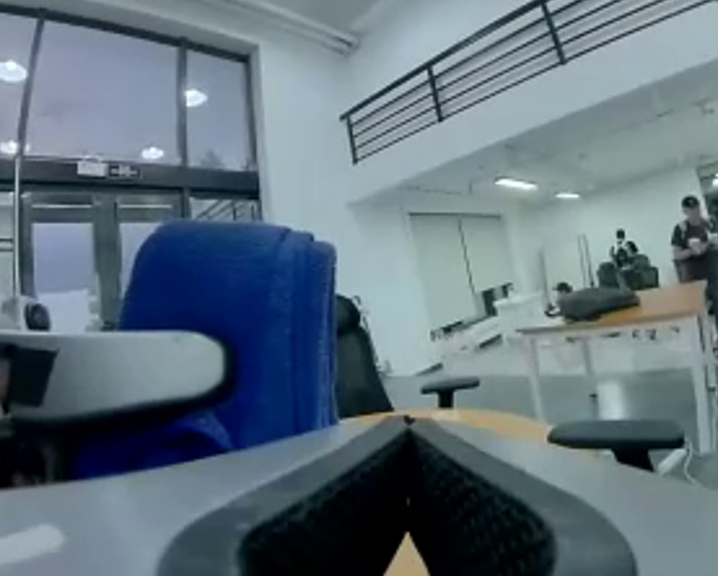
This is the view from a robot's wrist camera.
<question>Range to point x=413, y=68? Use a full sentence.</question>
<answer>The picture puts point x=413, y=68 at a depth of 4.3 m.</answer>
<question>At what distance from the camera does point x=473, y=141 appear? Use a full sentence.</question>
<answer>From where the picture was taken, point x=473, y=141 is about 3.7 m away.</answer>
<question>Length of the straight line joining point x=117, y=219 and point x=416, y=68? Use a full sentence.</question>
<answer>Measured point to point, point x=117, y=219 and point x=416, y=68 are 3.7 m apart.</answer>
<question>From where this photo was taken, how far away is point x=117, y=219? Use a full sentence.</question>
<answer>Point x=117, y=219 has a depth from the camera of 3.6 m.</answer>
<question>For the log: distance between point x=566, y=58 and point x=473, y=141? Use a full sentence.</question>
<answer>Point x=473, y=141 lies at a distance from point x=566, y=58 of about 1.2 m.</answer>
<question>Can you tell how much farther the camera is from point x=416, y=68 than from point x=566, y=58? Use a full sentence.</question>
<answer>From the camera, point x=416, y=68 is more distant than point x=566, y=58 by 1.2 m.</answer>
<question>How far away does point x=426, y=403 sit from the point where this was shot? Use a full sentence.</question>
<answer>The distance from the camera to point x=426, y=403 is 3.7 m.</answer>
